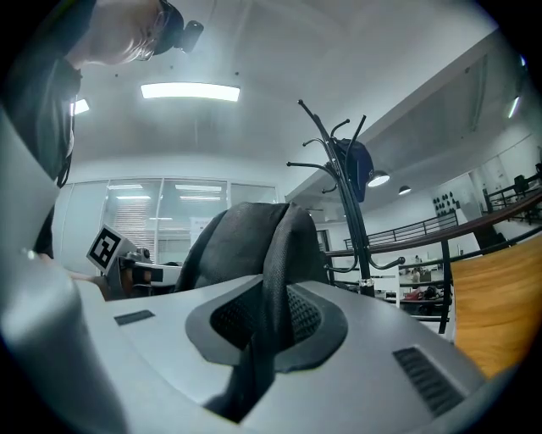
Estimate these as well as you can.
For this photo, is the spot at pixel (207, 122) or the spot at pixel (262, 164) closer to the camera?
spot at pixel (207, 122)
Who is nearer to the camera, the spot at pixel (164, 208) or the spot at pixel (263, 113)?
spot at pixel (164, 208)
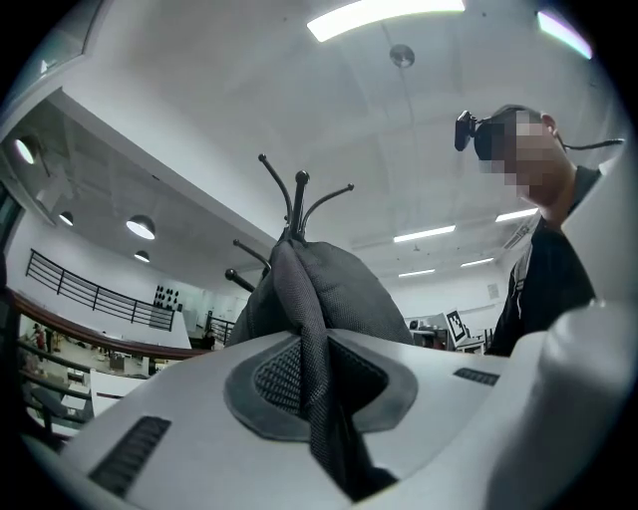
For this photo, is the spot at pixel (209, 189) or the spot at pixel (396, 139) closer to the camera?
spot at pixel (209, 189)
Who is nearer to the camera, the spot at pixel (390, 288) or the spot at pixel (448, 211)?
spot at pixel (448, 211)
